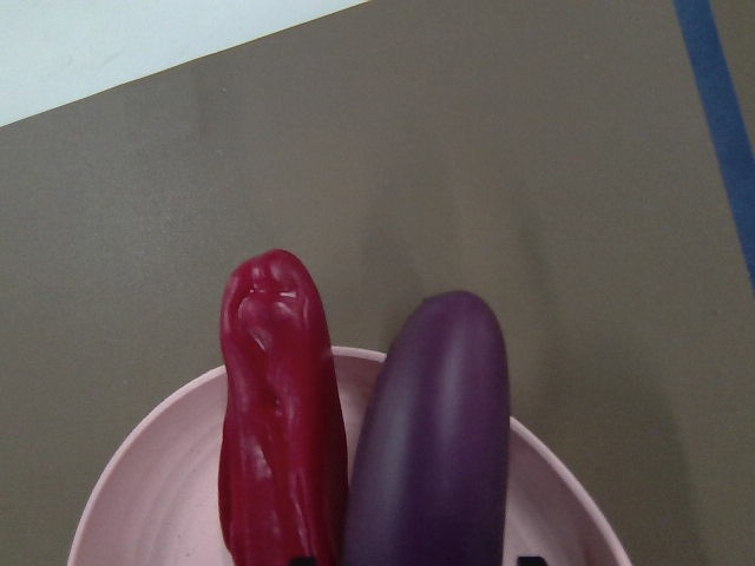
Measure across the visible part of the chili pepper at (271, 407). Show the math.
Real size ~ 3.4 cm
Opposite edges: (227, 407), (340, 407)
Size in pixels = 340 - 227 = 113 px
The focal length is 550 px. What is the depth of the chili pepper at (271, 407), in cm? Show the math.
Depth = focal length * real size / size in pixels = 550 * 3.4 / 113 = 16.5 cm
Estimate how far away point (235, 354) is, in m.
0.16
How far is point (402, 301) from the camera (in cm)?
20.8
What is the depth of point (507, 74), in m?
0.21
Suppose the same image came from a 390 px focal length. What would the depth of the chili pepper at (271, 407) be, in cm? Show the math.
Depth = focal length * real size / size in pixels = 390 * 3.4 / 113 = 11.7 cm
